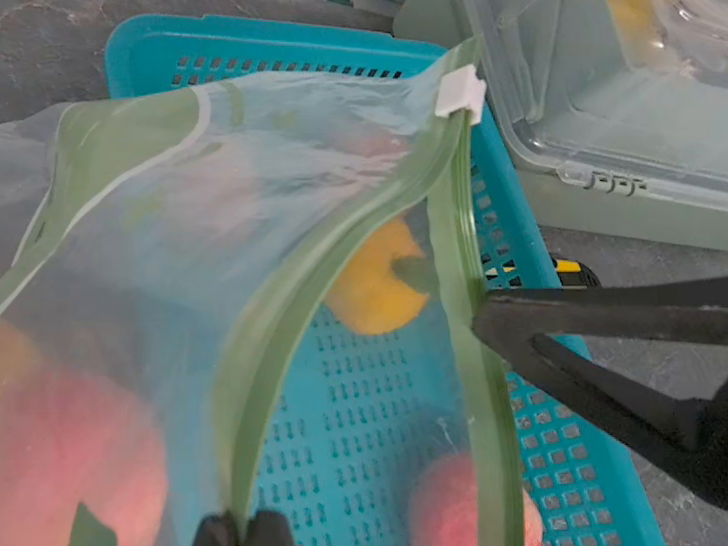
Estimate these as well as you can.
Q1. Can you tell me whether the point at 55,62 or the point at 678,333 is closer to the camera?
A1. the point at 678,333

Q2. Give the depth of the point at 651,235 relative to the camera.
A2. about 66.7 cm

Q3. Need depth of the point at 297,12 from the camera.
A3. about 56.9 cm

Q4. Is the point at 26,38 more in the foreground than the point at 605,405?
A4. no

